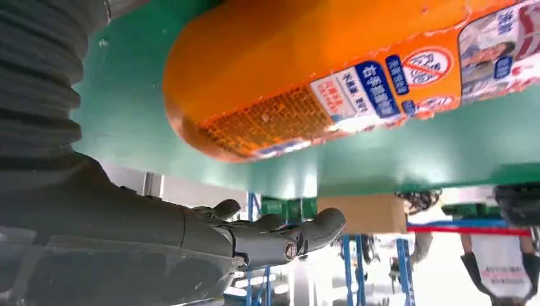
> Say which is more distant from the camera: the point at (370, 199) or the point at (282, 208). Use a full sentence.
Checking the point at (370, 199) against the point at (282, 208), the farther from the camera turns out to be the point at (282, 208).
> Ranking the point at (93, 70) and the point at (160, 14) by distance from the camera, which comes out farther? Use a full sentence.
Of the point at (93, 70) and the point at (160, 14), the camera is farther from the point at (93, 70).
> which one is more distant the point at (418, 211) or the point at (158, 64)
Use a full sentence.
Given the point at (418, 211) and the point at (158, 64), the farther one from the lens is the point at (418, 211).
